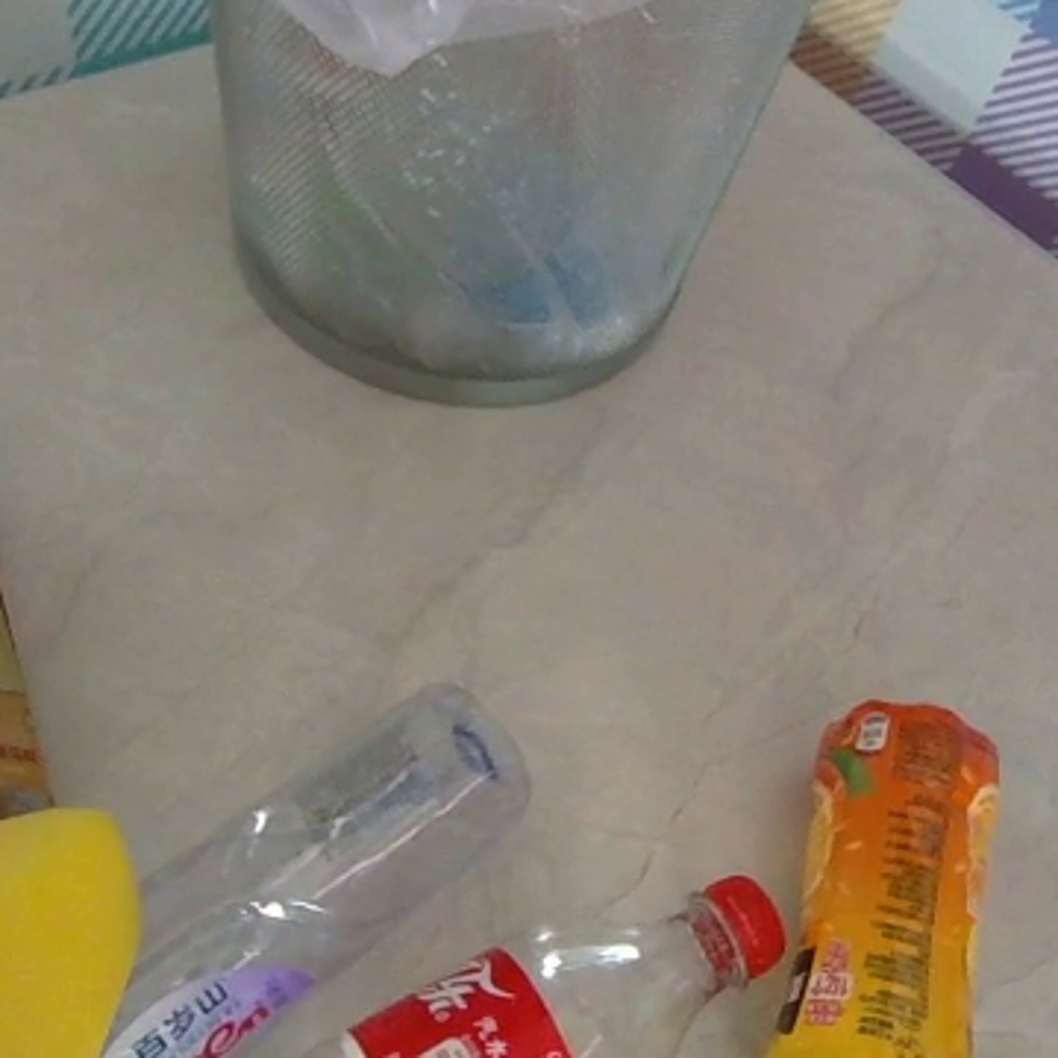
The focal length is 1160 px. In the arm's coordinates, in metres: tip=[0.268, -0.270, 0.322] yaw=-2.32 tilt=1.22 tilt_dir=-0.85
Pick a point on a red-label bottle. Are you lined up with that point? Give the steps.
Red-label bottle: pixel (498, 1053)
Going straight down, the gripper lands: below the picture
Error right in the picture ≈ 0.011 m
Error up in the picture ≈ 0.046 m
Picture right, in the arm's axes = (cos(yaw), sin(yaw)) = (cos(-2.32), sin(-2.32)) = (-0.681, -0.732)
Picture up, in the arm's axes = (-sin(yaw), cos(yaw)) = (0.732, -0.681)
Move = error right × picture right + error up × picture up = 0.011 × (-0.681, -0.732) + 0.046 × (0.732, -0.681) = (0.026, -0.039) m
New position = tip + move = (0.268, -0.270) + (0.026, -0.039) = (0.294, -0.309) m
Distance to move = √(0.026² + (-0.039)²) = 0.047 m
Lined up (within 0.02 m)? 0.047 ≥ 0.02, so no
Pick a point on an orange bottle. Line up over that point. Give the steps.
Orange bottle: pixel (880, 915)
Going straight down, the gripper lands: below the picture
Error right in the picture ≈ 0.122 m
Error up in the picture ≈ 0.092 m
Picture right, in the arm's axes = (cos(yaw), sin(yaw)) = (cos(-2.32), sin(-2.32)) = (-0.681, -0.732)
Picture up, in the arm's axes = (-sin(yaw), cos(yaw)) = (0.732, -0.681)
Move = error right × picture right + error up × picture up = 0.122 × (-0.681, -0.732) + 0.092 × (0.732, -0.681) = (-0.016, -0.152) m
New position = tip + move = (0.268, -0.270) + (-0.016, -0.152) = (0.252, -0.422) m
Distance to move = √((-0.016)² + (-0.152)²) = 0.153 m
Lined up to begin with (within 0.02 m)? 0.153 ≥ 0.02, so no
